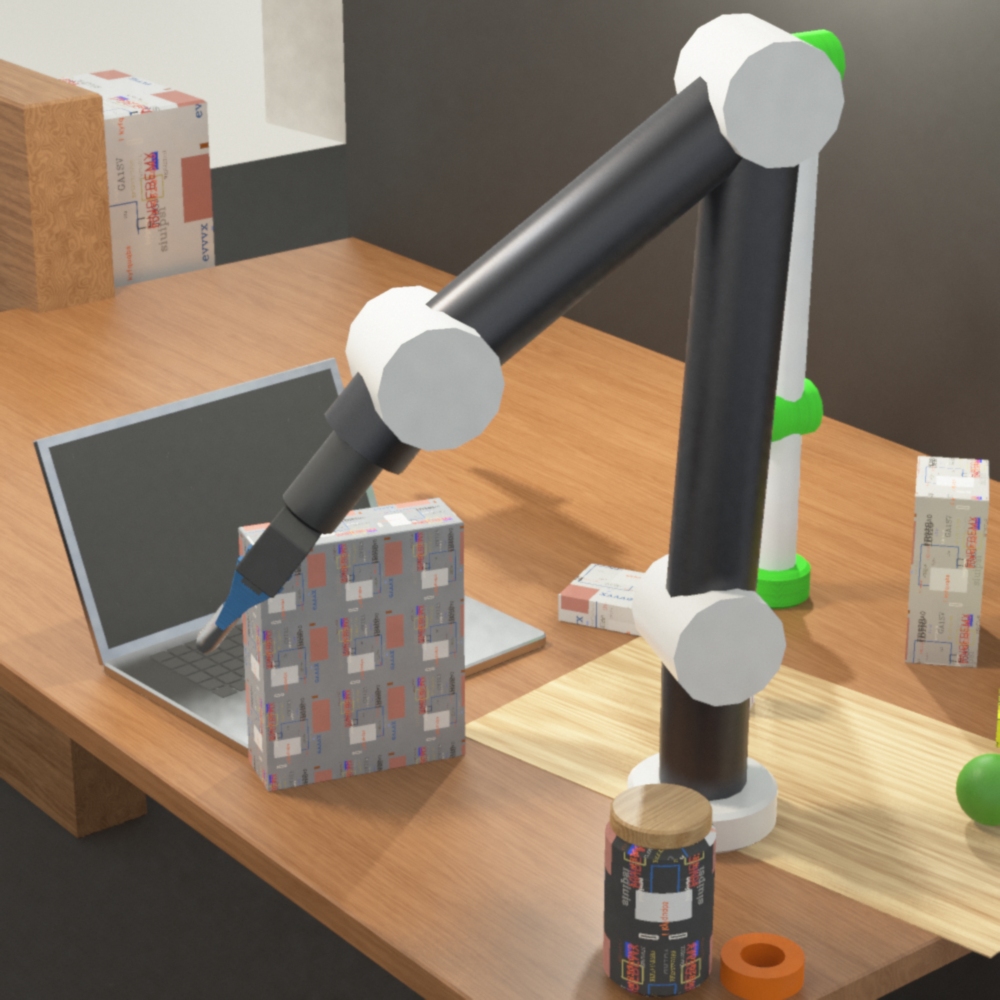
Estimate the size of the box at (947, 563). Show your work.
Actual size ≈ 18.6 cm
Edges: (941, 664), (954, 458)
Apparent size = sqrt((954 - 941)^2 + (664 - 458)^2) = 206 px
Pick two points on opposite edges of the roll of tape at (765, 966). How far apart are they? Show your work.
Actual size ≈ 5.8 cm
Edges: (720, 966), (803, 966)
Apparent size = 803 - 720 = 83 px
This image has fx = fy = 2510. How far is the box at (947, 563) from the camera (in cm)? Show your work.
Depth = focal length * actual size / apparent size = 2510 * 18.6 / 206 = 226.6 cm
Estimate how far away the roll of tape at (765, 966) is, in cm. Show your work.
Depth = focal length * actual size / apparent size = 2510 * 5.8 / 83 = 175.4 cm
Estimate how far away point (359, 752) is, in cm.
206.0
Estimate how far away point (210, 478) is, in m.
2.331
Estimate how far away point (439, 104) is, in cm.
330.2
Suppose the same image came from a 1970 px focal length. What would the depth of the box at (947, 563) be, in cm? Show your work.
Depth = focal length * actual size / apparent size = 1970 * 18.6 / 206 = 177.9 cm
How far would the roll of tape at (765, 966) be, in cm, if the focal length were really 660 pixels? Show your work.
Depth = focal length * actual size / apparent size = 660 * 5.8 / 83 = 46.1 cm
